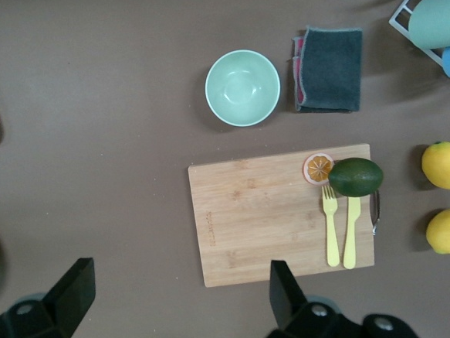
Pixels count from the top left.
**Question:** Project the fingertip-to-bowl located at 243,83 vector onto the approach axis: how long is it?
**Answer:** about 365 millimetres

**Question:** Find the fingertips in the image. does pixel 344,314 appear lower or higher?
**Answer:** lower

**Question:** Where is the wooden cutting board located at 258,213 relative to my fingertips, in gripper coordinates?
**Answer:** 114 millimetres right, then 85 millimetres down, then 377 millimetres forward

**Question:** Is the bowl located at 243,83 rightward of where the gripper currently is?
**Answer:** yes

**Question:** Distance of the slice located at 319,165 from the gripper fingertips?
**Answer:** about 427 millimetres

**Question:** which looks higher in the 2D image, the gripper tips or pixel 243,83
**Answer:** pixel 243,83

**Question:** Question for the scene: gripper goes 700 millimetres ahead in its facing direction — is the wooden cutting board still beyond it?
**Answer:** no

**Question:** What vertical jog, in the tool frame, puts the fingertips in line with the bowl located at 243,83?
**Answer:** 147 millimetres up

